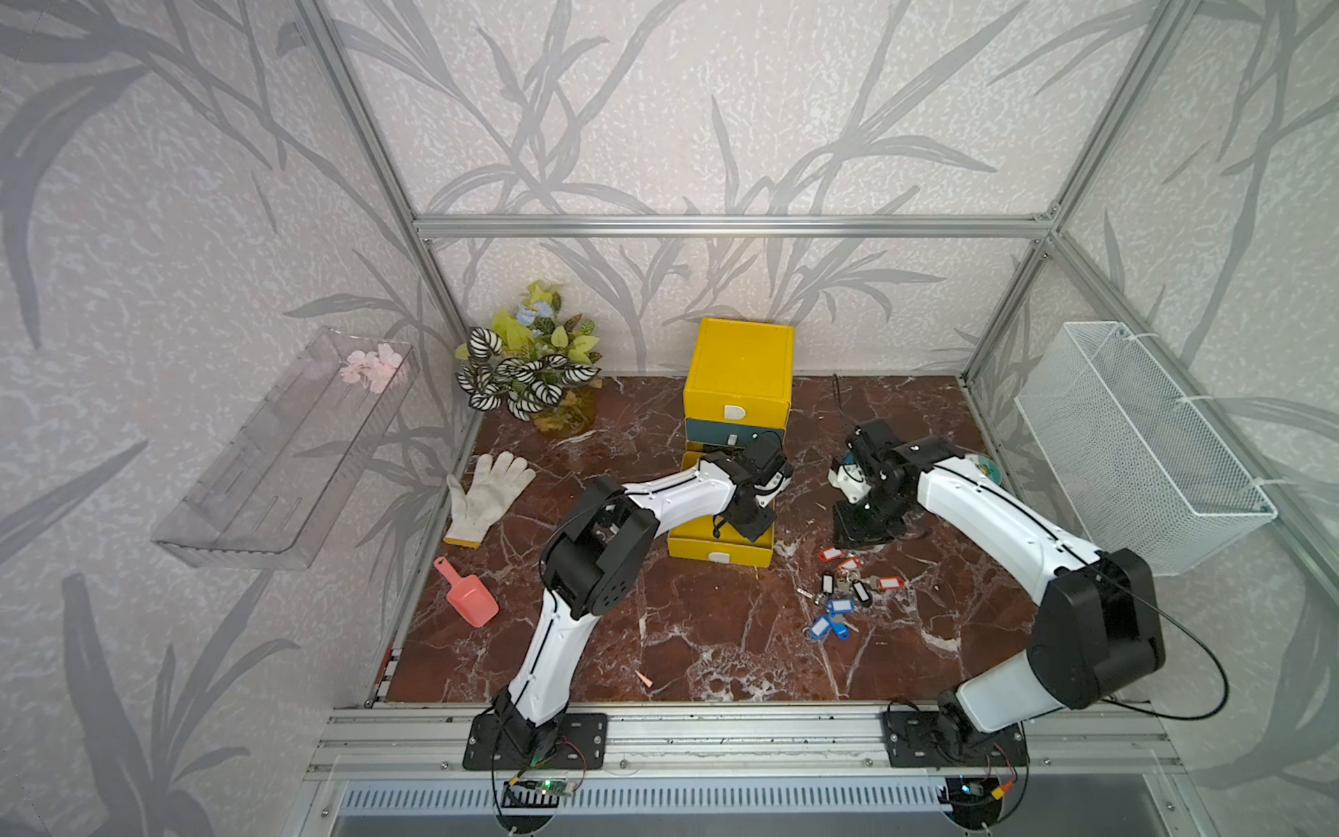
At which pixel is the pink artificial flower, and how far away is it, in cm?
(376, 367), 78.3 cm
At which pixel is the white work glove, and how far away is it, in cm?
(498, 481), 103.8 cm
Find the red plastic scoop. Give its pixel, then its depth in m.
(468, 594), 0.889 m
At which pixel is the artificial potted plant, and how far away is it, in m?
(538, 363), 0.880 m
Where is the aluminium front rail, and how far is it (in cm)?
(1065, 741), 76.4 cm
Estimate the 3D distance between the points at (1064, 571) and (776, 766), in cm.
50.9
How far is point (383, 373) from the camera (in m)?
0.774
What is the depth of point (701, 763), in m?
0.737
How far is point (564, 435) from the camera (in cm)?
110.9
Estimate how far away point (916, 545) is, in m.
0.958
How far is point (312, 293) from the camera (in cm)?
74.6
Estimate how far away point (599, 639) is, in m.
0.848
